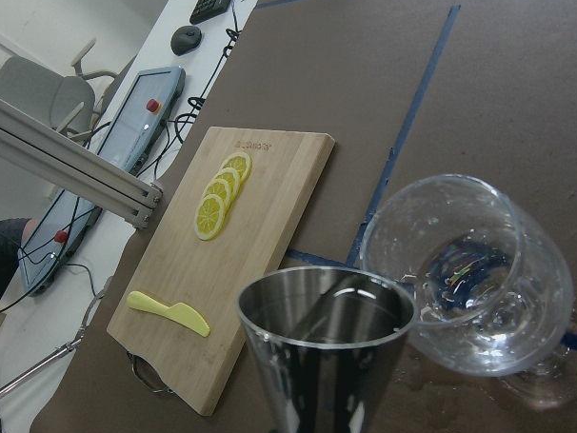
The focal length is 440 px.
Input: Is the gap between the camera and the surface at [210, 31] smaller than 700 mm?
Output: no
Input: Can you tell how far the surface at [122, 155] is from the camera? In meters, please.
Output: around 1.036 m
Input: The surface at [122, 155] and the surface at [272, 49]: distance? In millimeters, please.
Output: around 519 mm
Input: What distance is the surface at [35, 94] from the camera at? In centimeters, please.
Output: around 209.7 cm
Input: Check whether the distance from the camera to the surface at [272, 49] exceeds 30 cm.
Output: yes
